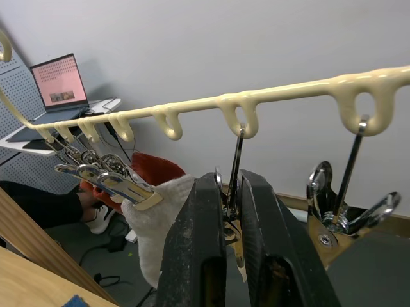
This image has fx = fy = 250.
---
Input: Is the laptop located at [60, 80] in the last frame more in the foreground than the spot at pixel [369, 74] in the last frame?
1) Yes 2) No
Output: 2
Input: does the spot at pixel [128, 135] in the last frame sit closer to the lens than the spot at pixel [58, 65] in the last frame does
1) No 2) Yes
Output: 2
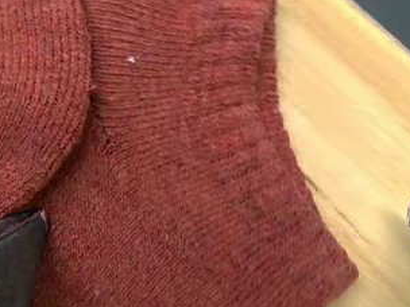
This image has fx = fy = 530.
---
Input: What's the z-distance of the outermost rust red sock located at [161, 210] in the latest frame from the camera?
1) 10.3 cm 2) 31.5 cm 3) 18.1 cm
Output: 1
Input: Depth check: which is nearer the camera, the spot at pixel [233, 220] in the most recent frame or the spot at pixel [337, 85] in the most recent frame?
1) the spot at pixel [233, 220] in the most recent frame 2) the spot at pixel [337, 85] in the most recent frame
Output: 1
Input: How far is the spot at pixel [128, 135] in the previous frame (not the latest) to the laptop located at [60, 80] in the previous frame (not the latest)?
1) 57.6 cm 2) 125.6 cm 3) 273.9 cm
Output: 2
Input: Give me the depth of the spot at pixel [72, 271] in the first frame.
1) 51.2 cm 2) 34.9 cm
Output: 1
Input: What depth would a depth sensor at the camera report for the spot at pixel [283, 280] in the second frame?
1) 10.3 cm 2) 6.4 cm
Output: 1
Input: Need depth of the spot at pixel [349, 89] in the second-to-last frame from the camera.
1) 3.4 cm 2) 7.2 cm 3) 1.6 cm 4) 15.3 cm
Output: 2
